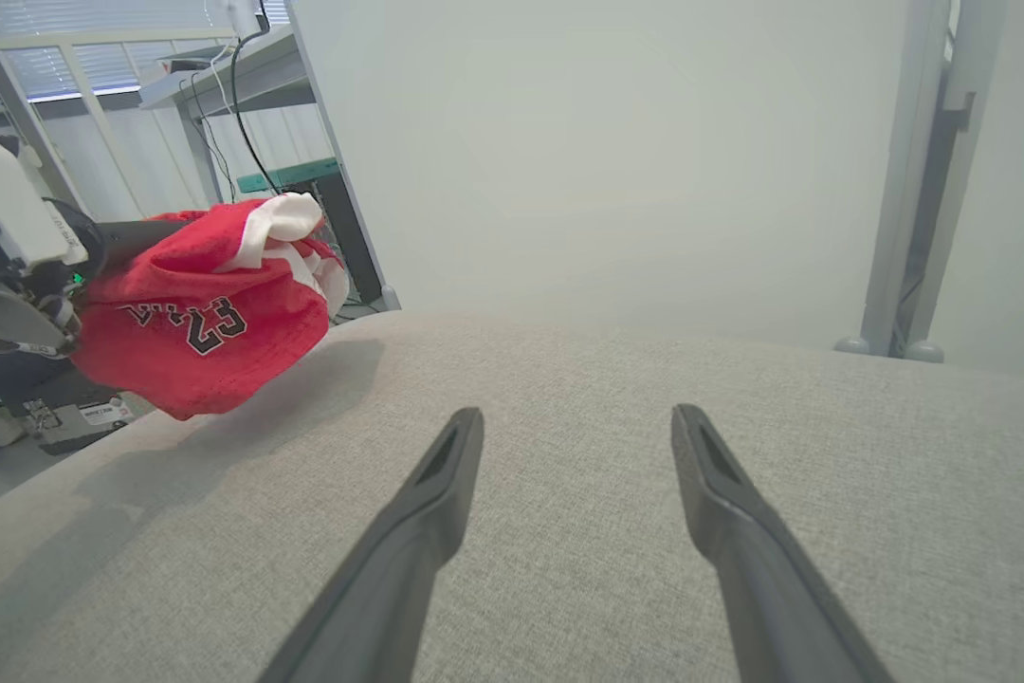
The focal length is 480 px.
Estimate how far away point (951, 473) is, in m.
0.205
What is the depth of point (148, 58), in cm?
203.5
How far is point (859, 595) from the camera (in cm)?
16.0
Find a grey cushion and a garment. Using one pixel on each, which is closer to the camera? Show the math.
Grey cushion: pixel (970, 489), depth ≈ 19.5 cm
Garment: pixel (215, 309), depth ≈ 29.9 cm
Compare the depths: 19.5 < 29.9
Answer: grey cushion
